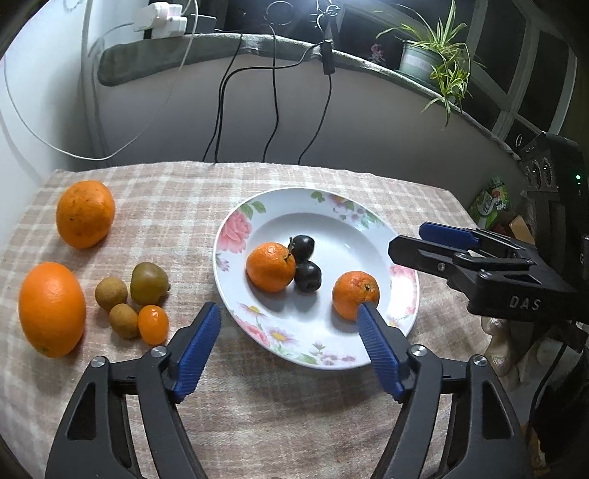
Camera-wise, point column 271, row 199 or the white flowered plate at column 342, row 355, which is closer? The white flowered plate at column 342, row 355
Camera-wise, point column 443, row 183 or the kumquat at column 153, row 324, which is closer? The kumquat at column 153, row 324
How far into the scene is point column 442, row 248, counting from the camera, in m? 0.114 metres
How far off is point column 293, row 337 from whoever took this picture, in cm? 14.2 centimetres
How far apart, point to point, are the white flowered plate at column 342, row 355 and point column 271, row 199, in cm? 15.3 centimetres
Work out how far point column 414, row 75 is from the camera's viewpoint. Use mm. 396 millimetres
